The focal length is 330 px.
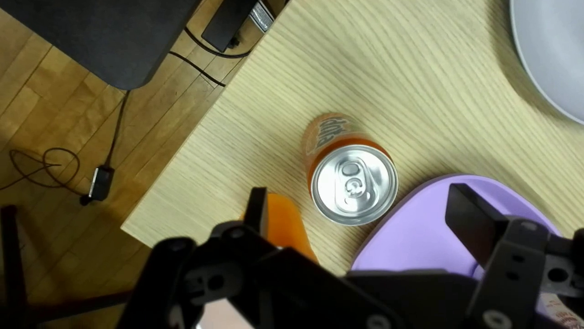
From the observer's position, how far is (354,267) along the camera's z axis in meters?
0.33

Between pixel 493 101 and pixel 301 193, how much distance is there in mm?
191

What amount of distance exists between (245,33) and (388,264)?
2.729 feet

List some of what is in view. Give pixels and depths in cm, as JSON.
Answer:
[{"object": "orange can", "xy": [351, 173], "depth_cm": 20.7}, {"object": "floor", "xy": [155, 141], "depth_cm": 105.8}]

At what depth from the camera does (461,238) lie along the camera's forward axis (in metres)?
0.15

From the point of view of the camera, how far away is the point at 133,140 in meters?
1.06

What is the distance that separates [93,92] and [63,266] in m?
0.65

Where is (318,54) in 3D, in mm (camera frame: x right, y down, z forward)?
(21, -93, 284)

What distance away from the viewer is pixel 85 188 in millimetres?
1107

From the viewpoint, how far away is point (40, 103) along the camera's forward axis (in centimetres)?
101.7

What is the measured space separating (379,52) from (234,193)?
0.18 metres

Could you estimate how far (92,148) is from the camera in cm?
106.4

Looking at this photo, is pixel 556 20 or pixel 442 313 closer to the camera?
pixel 442 313

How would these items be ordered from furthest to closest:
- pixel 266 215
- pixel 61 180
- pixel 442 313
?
1. pixel 61 180
2. pixel 266 215
3. pixel 442 313

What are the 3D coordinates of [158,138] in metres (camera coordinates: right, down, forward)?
(-0.430, -0.082, 1.056)

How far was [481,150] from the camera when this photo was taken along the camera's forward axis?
0.31m

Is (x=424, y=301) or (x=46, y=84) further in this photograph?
(x=46, y=84)

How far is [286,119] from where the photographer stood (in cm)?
30.1
